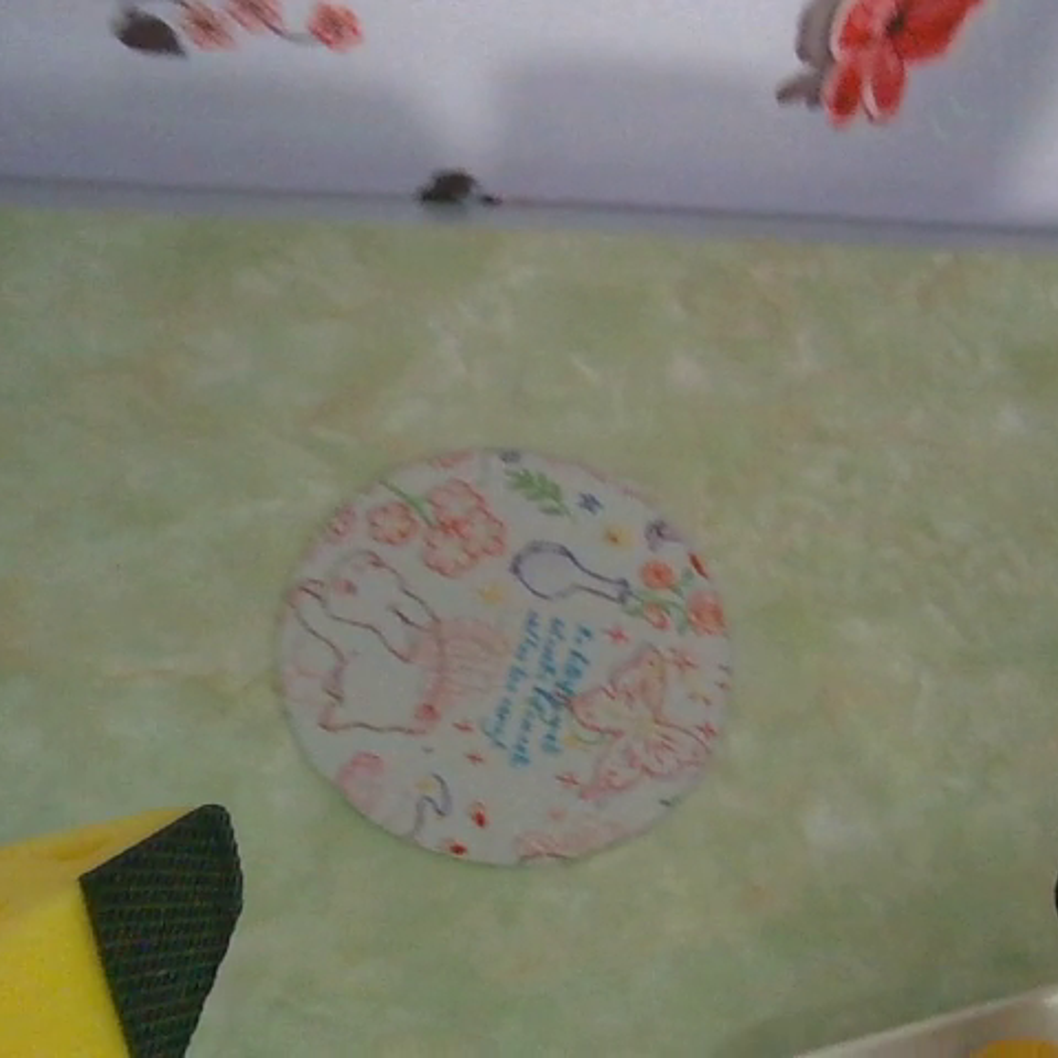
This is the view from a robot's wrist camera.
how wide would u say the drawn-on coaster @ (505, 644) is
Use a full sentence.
The width of the drawn-on coaster @ (505, 644) is 7 inches.
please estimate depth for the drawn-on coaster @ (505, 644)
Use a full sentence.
The camera's distance to the drawn-on coaster @ (505, 644) comes out to 14 inches.
